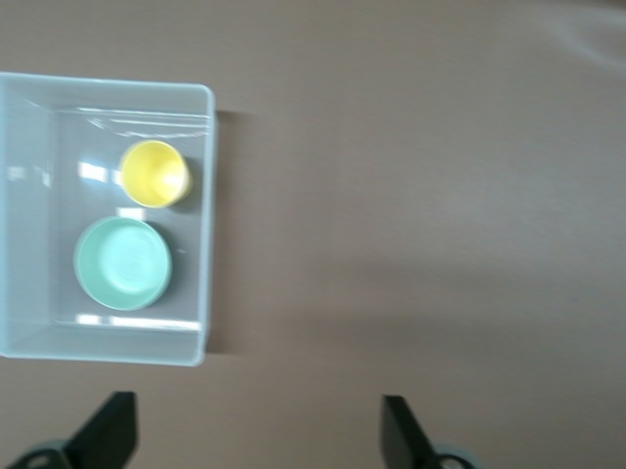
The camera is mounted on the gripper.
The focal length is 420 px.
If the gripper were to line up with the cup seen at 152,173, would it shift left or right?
Left
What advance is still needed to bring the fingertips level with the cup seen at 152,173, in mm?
Approximately 375 mm
